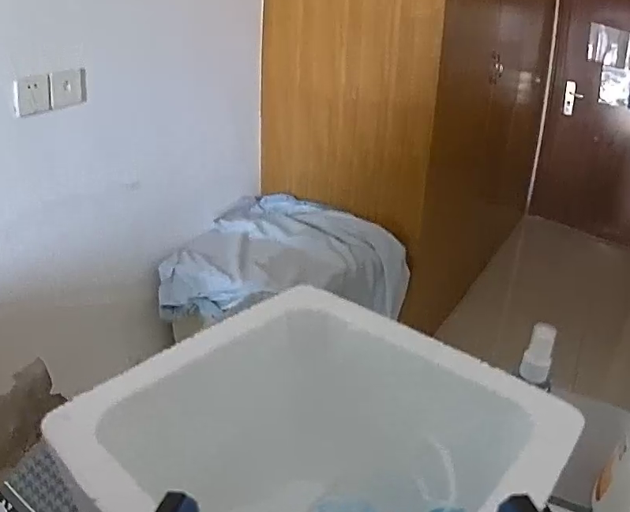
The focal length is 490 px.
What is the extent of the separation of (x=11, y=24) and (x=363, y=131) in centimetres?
99.9

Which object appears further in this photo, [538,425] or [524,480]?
[538,425]

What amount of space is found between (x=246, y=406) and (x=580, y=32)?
12.217 feet

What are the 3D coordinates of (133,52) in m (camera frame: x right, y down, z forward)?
(-0.450, -0.534, 1.089)

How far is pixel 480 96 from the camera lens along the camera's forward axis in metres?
1.648

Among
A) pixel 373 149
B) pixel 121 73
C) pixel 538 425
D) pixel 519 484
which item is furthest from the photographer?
pixel 373 149

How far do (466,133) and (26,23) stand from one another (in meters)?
1.371

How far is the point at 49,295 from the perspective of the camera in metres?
1.045

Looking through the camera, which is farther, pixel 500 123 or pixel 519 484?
pixel 500 123

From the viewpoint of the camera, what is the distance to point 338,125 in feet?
4.745

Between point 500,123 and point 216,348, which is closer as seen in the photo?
point 216,348

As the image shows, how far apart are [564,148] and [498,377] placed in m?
3.621

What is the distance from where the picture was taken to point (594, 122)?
10.031ft

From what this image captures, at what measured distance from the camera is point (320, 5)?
1.332m

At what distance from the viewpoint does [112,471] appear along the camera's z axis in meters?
0.152

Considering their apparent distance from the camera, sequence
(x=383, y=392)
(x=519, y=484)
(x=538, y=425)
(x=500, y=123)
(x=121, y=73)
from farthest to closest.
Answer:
(x=500, y=123) → (x=121, y=73) → (x=383, y=392) → (x=538, y=425) → (x=519, y=484)

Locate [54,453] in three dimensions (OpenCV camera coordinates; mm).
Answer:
(-108, 74, 165)

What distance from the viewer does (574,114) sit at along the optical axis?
3.123 metres

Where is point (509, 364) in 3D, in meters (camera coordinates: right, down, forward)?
(0.753, 0.397, 1.729)

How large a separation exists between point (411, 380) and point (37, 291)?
1048 mm

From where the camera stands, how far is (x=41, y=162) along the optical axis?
95.8 centimetres

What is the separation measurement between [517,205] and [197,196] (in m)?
2.347

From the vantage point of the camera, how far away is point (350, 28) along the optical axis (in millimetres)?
1314
